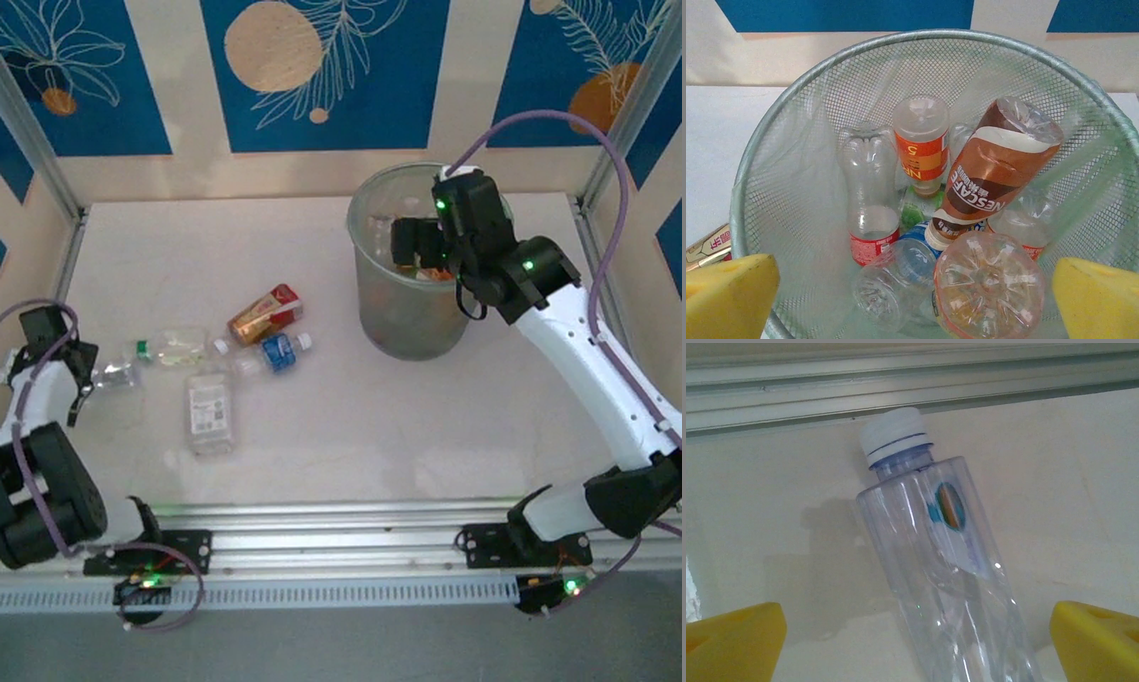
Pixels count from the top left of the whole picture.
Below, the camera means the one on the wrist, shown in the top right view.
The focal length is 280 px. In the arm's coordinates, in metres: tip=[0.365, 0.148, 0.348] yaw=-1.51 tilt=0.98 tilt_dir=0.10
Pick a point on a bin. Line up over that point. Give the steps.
Bin: at (792, 162)
Going straight down, the gripper lands at: (920, 291)
Error right in the picture ≈ -0.101 m
Error up in the picture ≈ 0.095 m
Picture right, in the arm's axes = (cos(yaw), sin(yaw)) = (cos(-1.51), sin(-1.51)) = (0.061, -0.998)
Picture up, in the arm's axes = (-sin(yaw), cos(yaw)) = (0.998, 0.061)
Move = error right × picture right + error up × picture up = -0.101 × (0.061, -0.998) + 0.095 × (0.998, 0.061) = (0.089, 0.107) m
Goal = tip + move = (0.365, 0.148) + (0.089, 0.107) = (0.454, 0.255) m
Distance to move = √(0.089² + 0.107²) = 0.139 m
Already lined up (within 0.02 m)? 0.139 ≥ 0.02, so no
